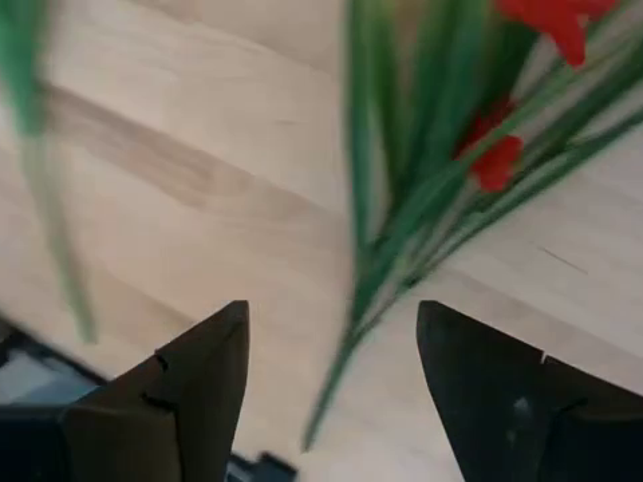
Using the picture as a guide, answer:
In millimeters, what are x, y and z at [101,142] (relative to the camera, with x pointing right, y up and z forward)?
(-99, 44, 187)

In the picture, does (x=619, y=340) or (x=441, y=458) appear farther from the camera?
(x=441, y=458)

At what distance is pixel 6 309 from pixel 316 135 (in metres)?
0.271

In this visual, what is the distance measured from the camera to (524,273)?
15.7 cm

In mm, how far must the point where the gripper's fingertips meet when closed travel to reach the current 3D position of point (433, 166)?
65

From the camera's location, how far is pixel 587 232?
144mm

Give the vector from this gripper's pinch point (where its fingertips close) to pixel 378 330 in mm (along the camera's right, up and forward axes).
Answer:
(22, -20, 81)

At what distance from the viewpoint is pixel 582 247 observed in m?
0.147

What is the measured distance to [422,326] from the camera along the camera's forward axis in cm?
10.5

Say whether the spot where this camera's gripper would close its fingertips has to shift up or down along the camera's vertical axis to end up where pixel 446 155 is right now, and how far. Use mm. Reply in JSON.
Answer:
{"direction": "up", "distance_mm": 46}

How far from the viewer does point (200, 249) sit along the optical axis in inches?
7.90

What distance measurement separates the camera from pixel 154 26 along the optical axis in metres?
0.153

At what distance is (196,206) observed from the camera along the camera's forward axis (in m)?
0.189

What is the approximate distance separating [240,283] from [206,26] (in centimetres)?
11.0

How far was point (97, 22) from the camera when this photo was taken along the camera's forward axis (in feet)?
0.523

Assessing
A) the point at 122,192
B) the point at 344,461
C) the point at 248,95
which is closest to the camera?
the point at 248,95

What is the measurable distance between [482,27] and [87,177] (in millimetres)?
178

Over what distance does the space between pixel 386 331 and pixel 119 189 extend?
0.139 metres

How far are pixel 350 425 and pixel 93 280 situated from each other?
0.164m

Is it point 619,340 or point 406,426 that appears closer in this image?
point 619,340

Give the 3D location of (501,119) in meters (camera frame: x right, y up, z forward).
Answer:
(0.054, 0.037, 0.134)

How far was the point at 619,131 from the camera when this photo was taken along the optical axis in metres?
0.128

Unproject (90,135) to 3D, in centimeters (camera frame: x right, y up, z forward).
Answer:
(-10.4, 4.7, 18.8)

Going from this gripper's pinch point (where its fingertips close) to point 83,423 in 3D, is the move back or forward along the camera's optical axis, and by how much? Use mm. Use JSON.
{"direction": "back", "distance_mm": 74}

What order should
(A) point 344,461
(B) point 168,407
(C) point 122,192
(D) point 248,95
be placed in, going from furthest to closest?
1. (A) point 344,461
2. (C) point 122,192
3. (D) point 248,95
4. (B) point 168,407

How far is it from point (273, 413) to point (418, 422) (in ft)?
0.270

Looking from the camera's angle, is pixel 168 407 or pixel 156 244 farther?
pixel 156 244
